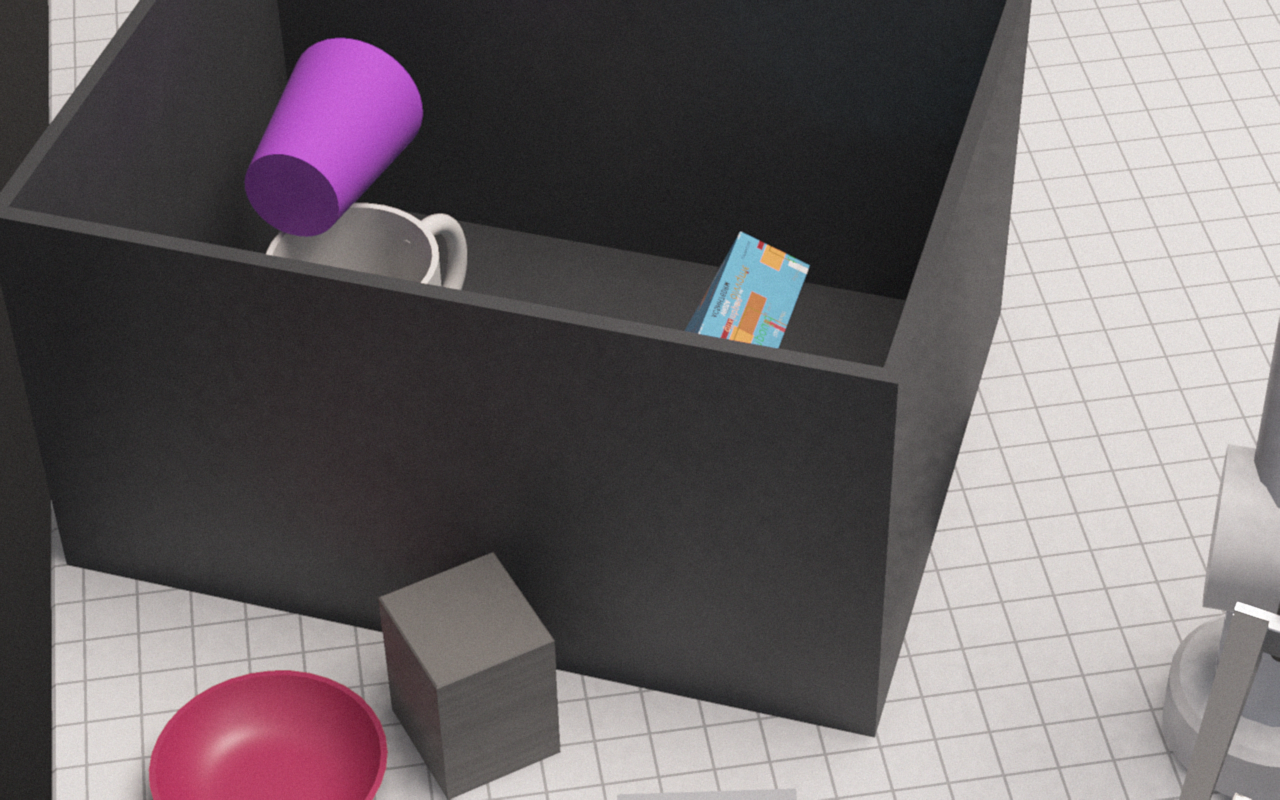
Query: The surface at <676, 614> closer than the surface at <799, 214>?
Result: Yes.
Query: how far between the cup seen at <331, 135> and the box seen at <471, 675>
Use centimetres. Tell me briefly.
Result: roughly 30 centimeters
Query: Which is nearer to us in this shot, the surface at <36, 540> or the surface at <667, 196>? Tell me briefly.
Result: The surface at <667, 196>, by the look of it.
